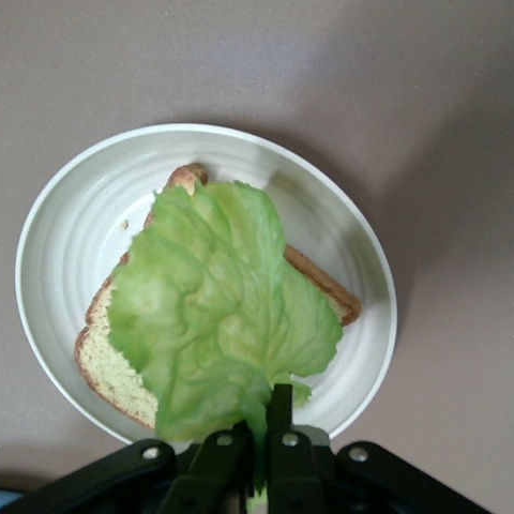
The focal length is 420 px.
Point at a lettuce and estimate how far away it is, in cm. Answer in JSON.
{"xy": [216, 321], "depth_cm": 13.1}
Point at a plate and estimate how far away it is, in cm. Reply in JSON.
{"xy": [86, 216], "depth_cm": 21.0}
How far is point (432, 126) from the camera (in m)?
0.198
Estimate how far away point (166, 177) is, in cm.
20.5
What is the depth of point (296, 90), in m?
0.198
